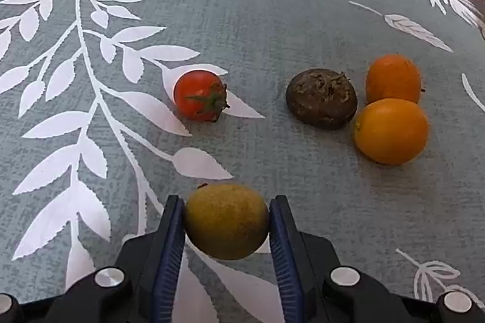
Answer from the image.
With respect to the green-brown round fruit at (226, 219), the dark fruit at (320, 96) is positioned to the right in the frame.
In this picture, the dark fruit at (320, 96) is positioned, with respect to the small red tomato at (199, 90), to the right.
toward the green-brown round fruit at (226, 219), the camera-relative depth direction for the small red tomato at (199, 90): closer
Toward the green-brown round fruit at (226, 219), the dark fruit at (320, 96) must move in the image in this vertical direction: down.
In terms of distance from the viewer, the dark fruit at (320, 96) is, compared with the green-brown round fruit at (226, 219), farther.
